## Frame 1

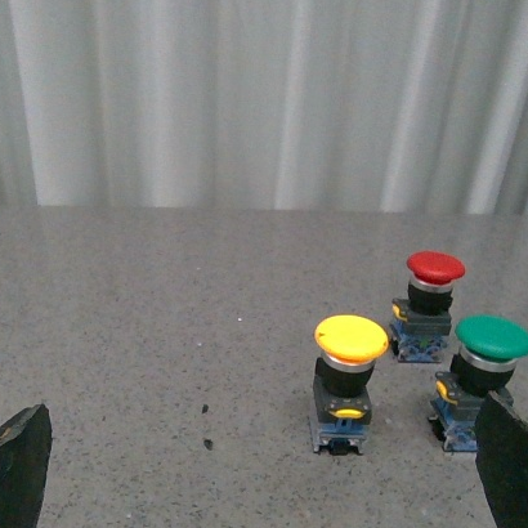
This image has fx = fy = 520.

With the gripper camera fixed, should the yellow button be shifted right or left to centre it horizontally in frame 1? left
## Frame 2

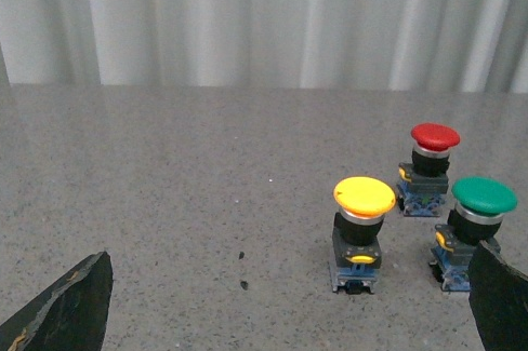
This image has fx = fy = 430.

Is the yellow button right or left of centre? right
